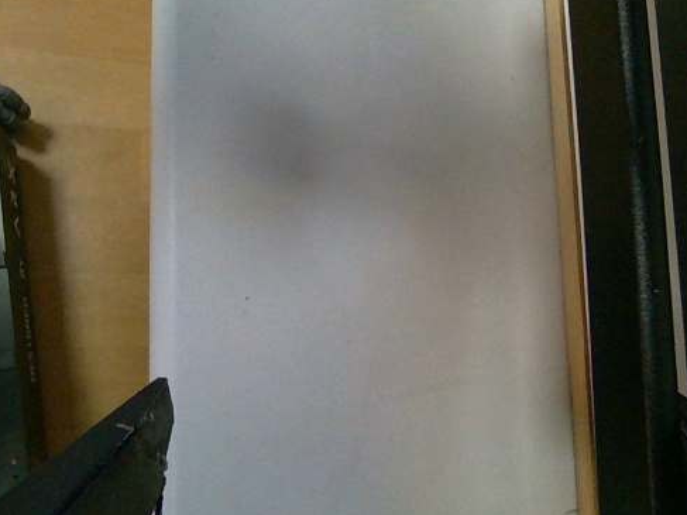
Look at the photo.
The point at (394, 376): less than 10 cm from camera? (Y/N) N.
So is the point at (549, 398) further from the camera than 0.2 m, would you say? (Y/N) Y.
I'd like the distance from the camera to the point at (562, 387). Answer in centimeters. ~27.0 cm.
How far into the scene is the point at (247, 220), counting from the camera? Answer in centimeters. ~23.9 cm.
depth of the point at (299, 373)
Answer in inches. ~9.3 in.
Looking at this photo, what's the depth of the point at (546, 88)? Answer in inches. ~11.5 in.
